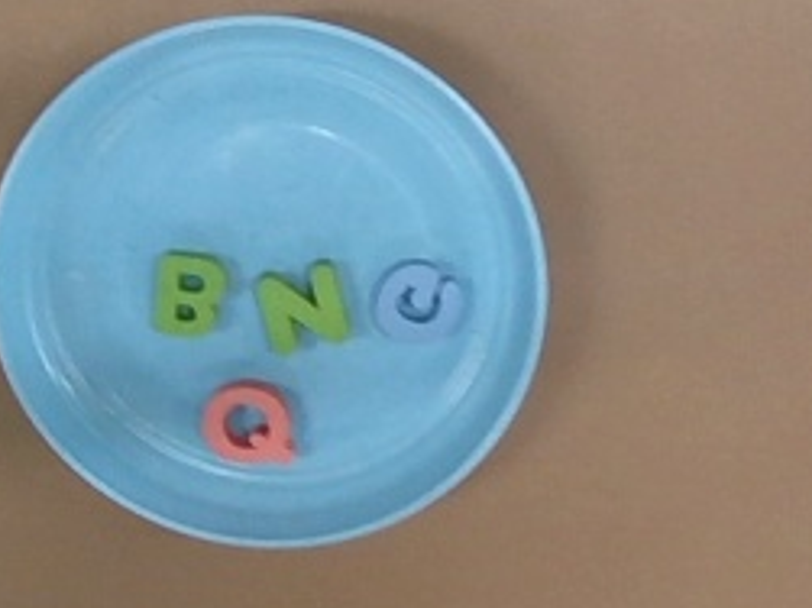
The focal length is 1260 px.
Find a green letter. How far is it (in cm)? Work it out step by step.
Position in the image: (325, 312)
Opposite edges: (264, 318), (346, 297)
Size in pixels = sqrt((346 - 264)^2 + (318 - 297)^2) = 85 px
Real size: about 3.1 cm
Distance from the camera = focal length * real size / size in pixels = 1260 * 3.1 / 85 = 46.0 cm
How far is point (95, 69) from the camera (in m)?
0.422
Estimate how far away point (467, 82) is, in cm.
45.9
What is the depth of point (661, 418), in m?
0.499
